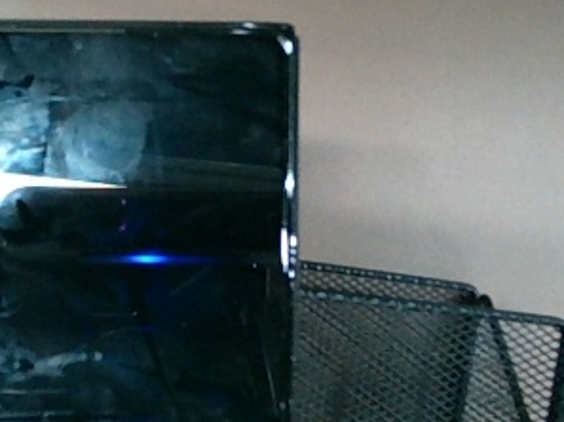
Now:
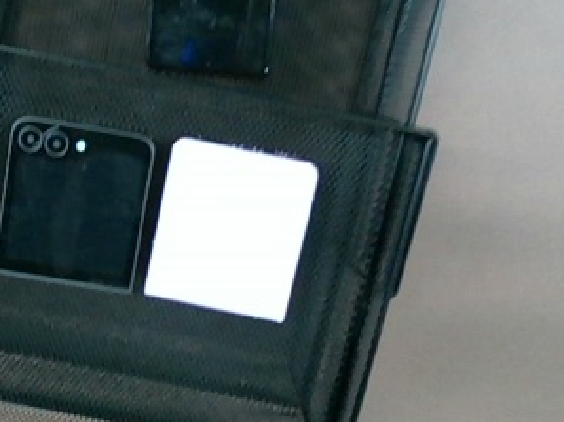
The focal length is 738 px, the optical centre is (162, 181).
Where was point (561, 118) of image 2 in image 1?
out of view
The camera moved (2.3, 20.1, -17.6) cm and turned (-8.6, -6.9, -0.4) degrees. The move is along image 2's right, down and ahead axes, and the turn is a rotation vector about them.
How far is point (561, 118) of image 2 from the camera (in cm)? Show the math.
Match in image 1: out of view, so can't triangulate
Estimated depth ≈ 49.9 cm
